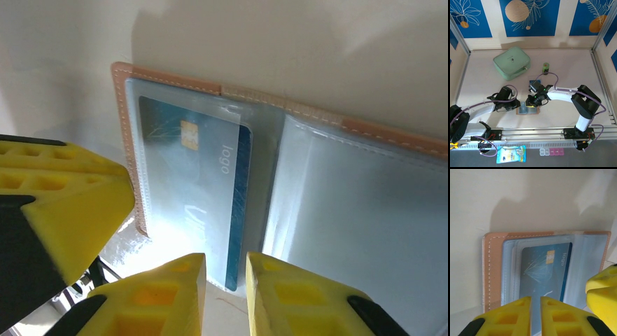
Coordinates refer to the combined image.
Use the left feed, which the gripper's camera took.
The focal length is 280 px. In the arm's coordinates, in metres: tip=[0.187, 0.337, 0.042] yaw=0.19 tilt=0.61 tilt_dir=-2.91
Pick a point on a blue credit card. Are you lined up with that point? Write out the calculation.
Blue credit card: at (196, 182)
Spot straight below the gripper: (255, 234)
Offset right in the picture ≈ -0.029 m
Offset up in the picture ≈ 0.014 m
Picture right, in the arm's axes = (cos(yaw), sin(yaw)) = (cos(0.19), sin(0.19)) = (0.982, 0.189)
Picture up, in the arm's axes = (-sin(yaw), cos(yaw)) = (-0.189, 0.982)
Move = offset right * picture right + offset up * picture up = -0.029 * (0.982, 0.189) + 0.014 * (-0.189, 0.982) = (-0.031, 0.008) m
Target = tip + move = (0.187, 0.337) + (-0.031, 0.008) = (0.156, 0.345) m
Length of the move = sqrt((-0.031)^2 + 0.008^2) = 0.032 m
Lined up (within 0.02 m)? 0.032 >= 0.02, so no
